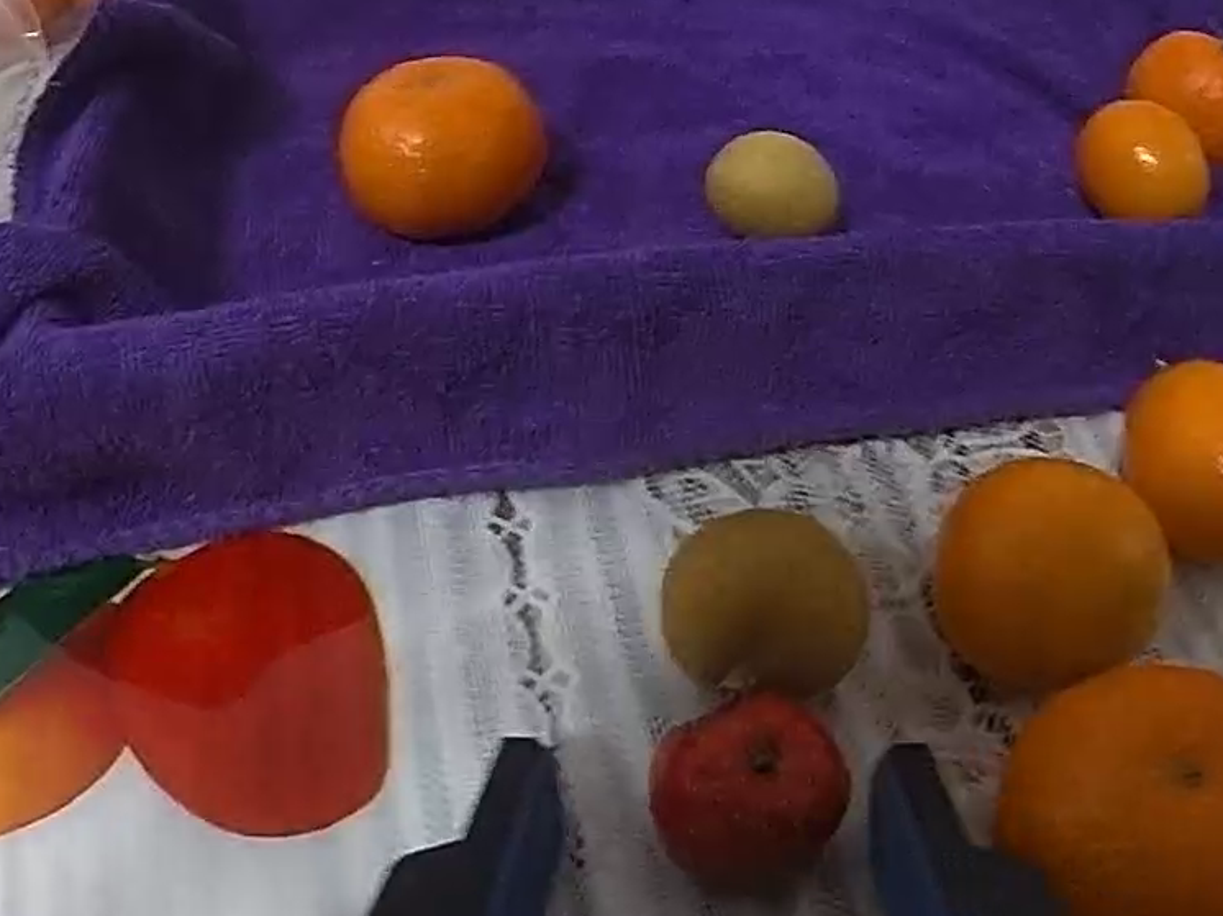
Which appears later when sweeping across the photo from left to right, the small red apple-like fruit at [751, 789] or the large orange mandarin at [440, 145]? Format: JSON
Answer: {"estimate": "the small red apple-like fruit"}
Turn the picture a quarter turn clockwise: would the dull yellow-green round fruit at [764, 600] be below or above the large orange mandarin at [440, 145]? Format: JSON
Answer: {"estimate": "below"}
